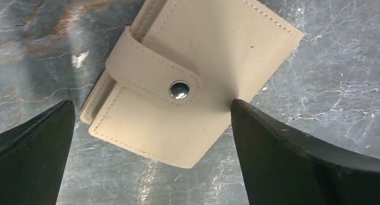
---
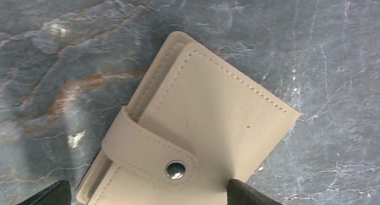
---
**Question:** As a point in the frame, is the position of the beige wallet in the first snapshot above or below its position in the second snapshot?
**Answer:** above

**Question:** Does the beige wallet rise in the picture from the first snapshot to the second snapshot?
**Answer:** no

